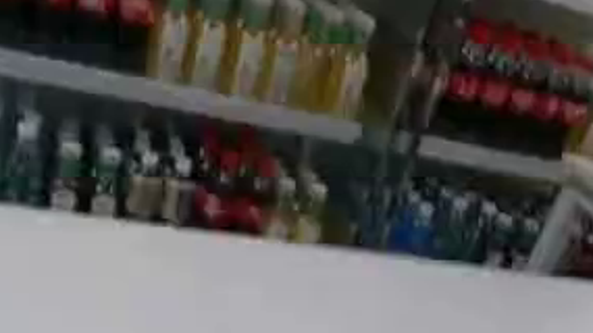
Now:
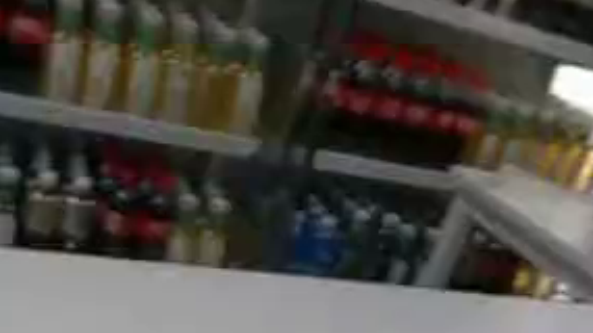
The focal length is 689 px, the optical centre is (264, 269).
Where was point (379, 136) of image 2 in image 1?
[482, 122]
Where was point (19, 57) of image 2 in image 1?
[129, 36]
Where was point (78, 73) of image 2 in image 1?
[185, 54]
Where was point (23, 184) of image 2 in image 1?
[125, 165]
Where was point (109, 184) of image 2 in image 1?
[207, 167]
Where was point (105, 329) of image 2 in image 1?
[292, 315]
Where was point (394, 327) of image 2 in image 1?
[566, 321]
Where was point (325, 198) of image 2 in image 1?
[421, 186]
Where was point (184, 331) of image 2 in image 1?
[368, 319]
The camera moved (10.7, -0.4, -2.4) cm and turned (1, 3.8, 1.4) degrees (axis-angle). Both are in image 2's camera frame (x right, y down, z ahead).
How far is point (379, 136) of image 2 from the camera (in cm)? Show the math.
Same point in image 1: (482, 122)
Lens distortion: small
With the camera's turn undone = (482, 122) rotated by (-1, -3.8, -1.4) degrees = (429, 132)
Shift in x = 429 - 379 = 50 px
Pixels from centre = 429 - 264 = 165 px
Depth = (focal length * move right - pixels from centre * move ahead) / shift = (689 * 10.7 - 165 * (-2.4)) / 50 = (7372.3 - (-396)) / 50 = 7768.3 / 50 = 155.4 cm
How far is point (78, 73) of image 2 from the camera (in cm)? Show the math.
Same point in image 1: (185, 54)
Lens distortion: small
With the camera's turn undone = (185, 54) rotated by (-1, -3.8, -1.4) degrees = (134, 68)
Shift in x = 134 - 78 = 56 px
Pixels from centre = 134 - 264 = -130 px
Depth = (focal length * move right - pixels from centre * move ahead) / shift = (689 * 10.7 - (-130) * (-2.4)) / 56 = (7372.3 - 312) / 56 = 7060.3 / 56 = 126.1 cm
